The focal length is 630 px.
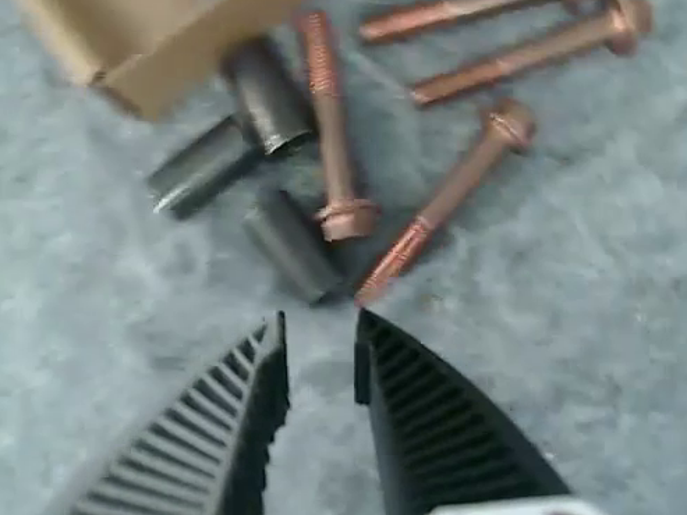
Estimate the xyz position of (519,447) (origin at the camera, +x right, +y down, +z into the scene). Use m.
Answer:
(0.026, 0.028, 0.092)

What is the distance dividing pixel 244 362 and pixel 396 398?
0.094 feet

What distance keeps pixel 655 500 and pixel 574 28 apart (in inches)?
5.60

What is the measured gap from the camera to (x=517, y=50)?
0.194m

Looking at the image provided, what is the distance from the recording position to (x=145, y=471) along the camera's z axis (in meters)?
0.091

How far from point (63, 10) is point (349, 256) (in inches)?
4.65

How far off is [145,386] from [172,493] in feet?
0.448

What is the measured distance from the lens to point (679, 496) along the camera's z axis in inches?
7.20

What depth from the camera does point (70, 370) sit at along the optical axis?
22.1 cm

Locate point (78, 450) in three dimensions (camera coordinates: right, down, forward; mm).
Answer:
(-91, 66, 217)

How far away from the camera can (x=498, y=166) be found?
0.639ft

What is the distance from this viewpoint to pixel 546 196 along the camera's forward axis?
19.3 centimetres

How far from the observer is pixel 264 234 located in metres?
0.203

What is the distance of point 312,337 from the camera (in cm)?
20.5
